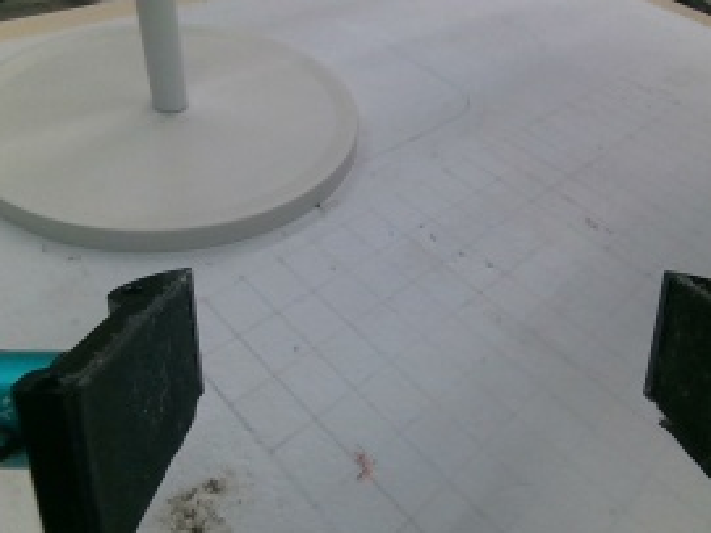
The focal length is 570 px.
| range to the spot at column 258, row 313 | 9 in |
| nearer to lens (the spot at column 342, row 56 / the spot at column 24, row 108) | The spot at column 24, row 108 |
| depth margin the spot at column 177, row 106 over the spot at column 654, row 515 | 5 in |
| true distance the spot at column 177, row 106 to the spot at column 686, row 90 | 15 in |
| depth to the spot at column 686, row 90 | 17 in |
